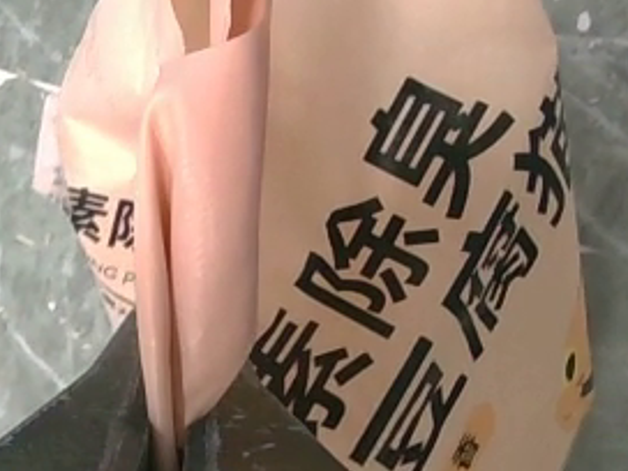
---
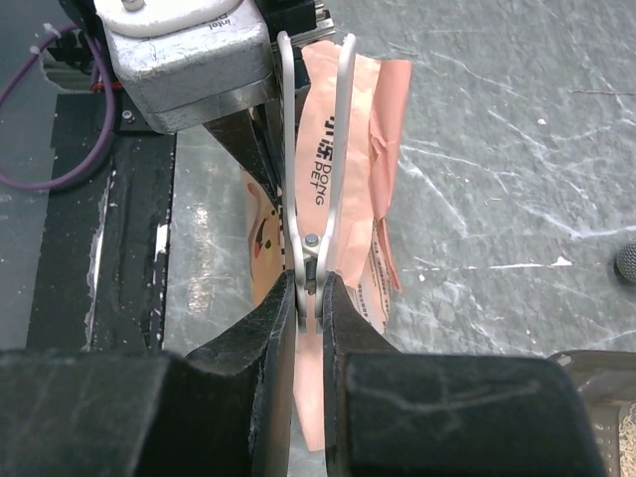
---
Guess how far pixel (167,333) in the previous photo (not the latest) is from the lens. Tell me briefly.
The camera is 0.102 meters from pixel (167,333) in the previous photo (not the latest).

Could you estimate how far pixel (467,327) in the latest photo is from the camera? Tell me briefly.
It's 0.394 meters away.

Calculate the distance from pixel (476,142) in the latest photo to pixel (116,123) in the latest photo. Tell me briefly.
approx 0.404 meters

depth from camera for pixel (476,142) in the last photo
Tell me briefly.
That's 0.460 meters.

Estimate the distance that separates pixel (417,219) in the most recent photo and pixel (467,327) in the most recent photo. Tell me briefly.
Close to 0.123 meters.

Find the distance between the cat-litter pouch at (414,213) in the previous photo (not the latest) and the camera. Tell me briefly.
0.178 meters or so.

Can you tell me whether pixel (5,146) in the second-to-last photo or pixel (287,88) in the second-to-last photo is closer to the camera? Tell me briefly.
Pixel (287,88) in the second-to-last photo is in front.

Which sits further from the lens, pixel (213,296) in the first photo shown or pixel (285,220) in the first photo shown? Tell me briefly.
Pixel (285,220) in the first photo shown, I'd say.

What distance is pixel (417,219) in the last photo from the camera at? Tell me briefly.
Maybe 0.423 meters.

